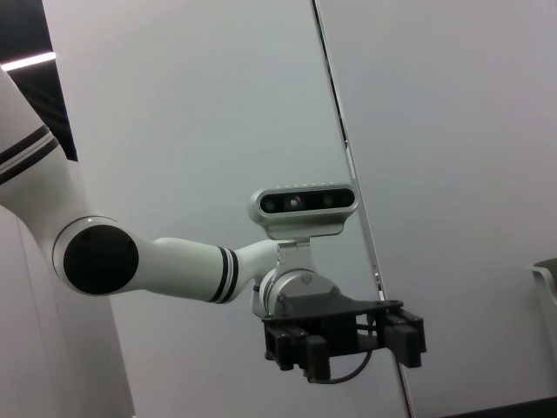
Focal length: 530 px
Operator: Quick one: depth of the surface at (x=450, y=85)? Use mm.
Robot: I'd estimate 740mm.
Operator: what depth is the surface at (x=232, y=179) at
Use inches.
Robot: The surface at (x=232, y=179) sits about 30.3in away.
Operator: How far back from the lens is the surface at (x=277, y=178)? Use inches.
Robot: Depth: 29.9in.
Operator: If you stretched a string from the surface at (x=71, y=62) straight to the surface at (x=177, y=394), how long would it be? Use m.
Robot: About 0.520m, straight-line.
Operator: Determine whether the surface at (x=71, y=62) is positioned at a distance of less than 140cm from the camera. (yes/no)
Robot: Yes.
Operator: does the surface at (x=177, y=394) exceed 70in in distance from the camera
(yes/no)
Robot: No.
